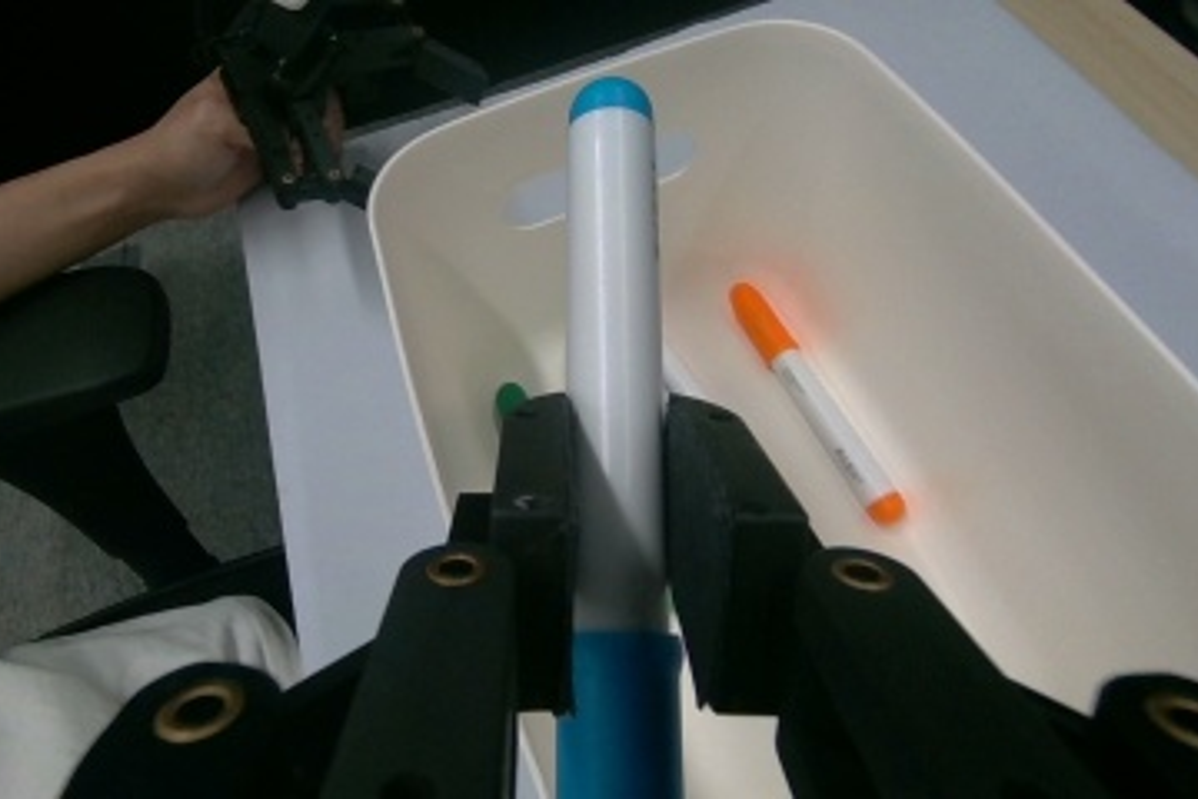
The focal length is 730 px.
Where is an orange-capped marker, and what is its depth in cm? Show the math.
Position in the image: (767, 334)
Edges: (735, 285), (896, 522)
Size in the image = sqrt((896 - 735)^2 + (522 - 285)^2) = 287 px
Actual size ≈ 13.3 cm
Depth = focal length * actual size / size in the image = 730 * 13.3 / 287 = 33.8 cm
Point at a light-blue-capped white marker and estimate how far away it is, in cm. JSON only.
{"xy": [617, 740], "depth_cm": 8.6}
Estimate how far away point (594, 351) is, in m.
0.106
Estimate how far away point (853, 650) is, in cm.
5.8
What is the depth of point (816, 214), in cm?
30.6
